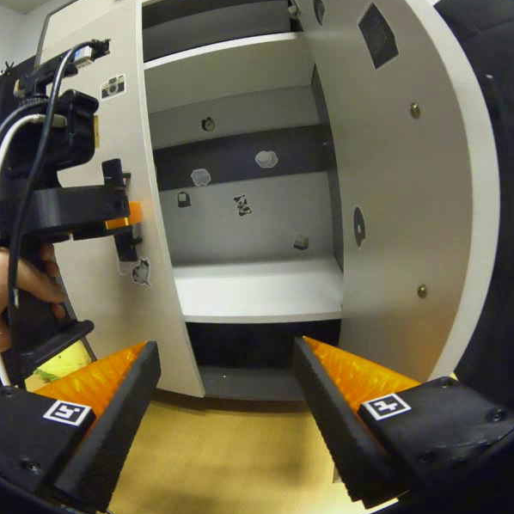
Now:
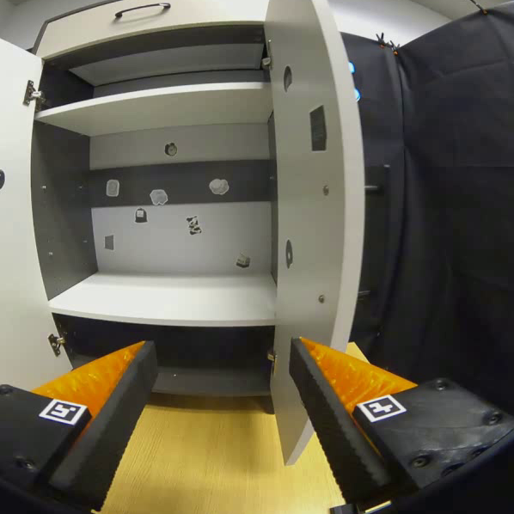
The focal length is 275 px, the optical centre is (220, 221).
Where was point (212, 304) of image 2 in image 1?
[267, 295]
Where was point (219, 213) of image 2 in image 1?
[269, 189]
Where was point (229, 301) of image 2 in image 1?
[286, 290]
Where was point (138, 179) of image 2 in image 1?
[176, 160]
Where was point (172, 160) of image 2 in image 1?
[211, 135]
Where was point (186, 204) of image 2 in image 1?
[232, 183]
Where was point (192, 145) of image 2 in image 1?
[230, 118]
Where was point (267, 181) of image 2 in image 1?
[321, 148]
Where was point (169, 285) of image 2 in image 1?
[219, 275]
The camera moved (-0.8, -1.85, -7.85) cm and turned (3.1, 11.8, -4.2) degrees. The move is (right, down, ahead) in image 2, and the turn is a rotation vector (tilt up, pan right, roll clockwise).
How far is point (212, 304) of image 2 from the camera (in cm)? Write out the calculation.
In image 1: (267, 295)
Lens distortion: too large to triangulate
Depth by eye ≈ 51.6 cm
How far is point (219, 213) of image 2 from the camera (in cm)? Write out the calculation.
In image 1: (269, 189)
Lens distortion: small
Corrected for the turn = (269, 189) rotated by (-3.1, -11.8, 4.2) degrees = (213, 206)
Shift in y = 206 − 213 = -7 px, too small to triangulate
Depth by eye ≈ 69.0 cm
